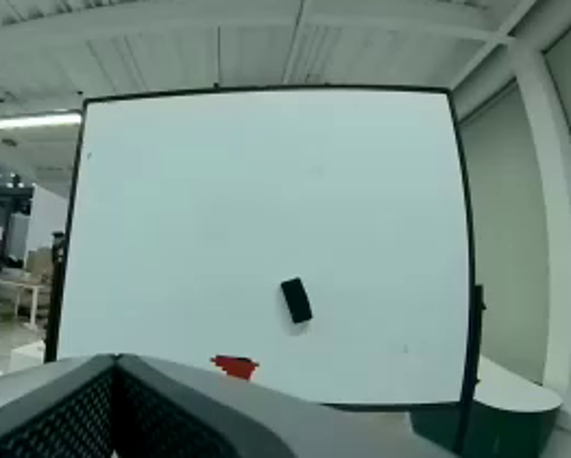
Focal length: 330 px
depth reading for the eraser located at [297, 299] ... 0.79 metres
distance camera to the point at [406, 3] ... 1.77 metres
farther from camera (the point at [402, 304] vs the point at [369, 66]) ... The point at [369, 66]
nearest to cam (the point at [319, 11]|the point at [103, 308]) ... The point at [103, 308]
